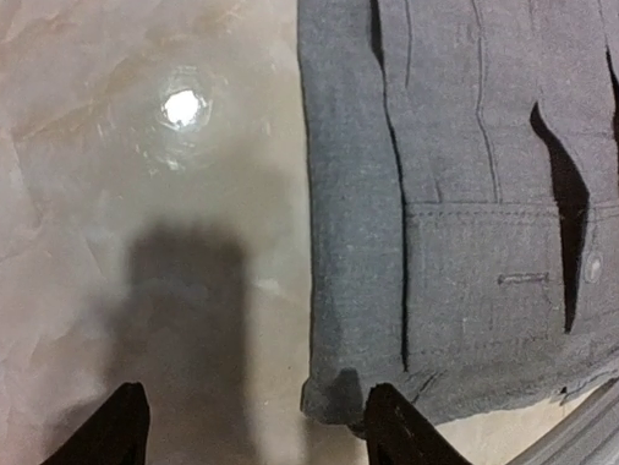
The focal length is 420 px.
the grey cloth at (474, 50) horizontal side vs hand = right
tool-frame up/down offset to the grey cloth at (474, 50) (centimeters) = 8 up
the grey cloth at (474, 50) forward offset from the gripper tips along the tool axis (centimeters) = 8
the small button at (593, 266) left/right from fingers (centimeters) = 12 to the right
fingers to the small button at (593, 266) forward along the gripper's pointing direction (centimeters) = 3
